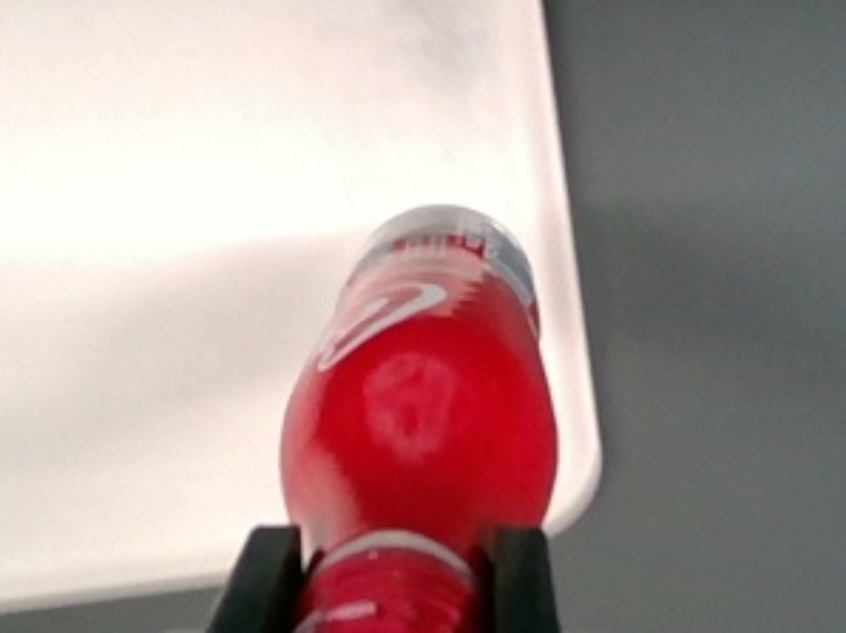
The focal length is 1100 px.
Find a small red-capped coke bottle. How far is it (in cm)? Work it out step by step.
Pixel: (421, 427)
Endpoints: (290, 512), (542, 515)
Apparent size = sqrt((542 - 290)^2 + (515 - 512)^2) = 252 px
Physical size: about 4.2 cm
Distance from the camera = focal length * physical size / apparent size = 1100 * 4.2 / 252 = 18.3 cm
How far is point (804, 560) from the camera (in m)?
0.44
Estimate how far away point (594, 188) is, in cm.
41.1
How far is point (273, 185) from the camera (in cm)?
40.9
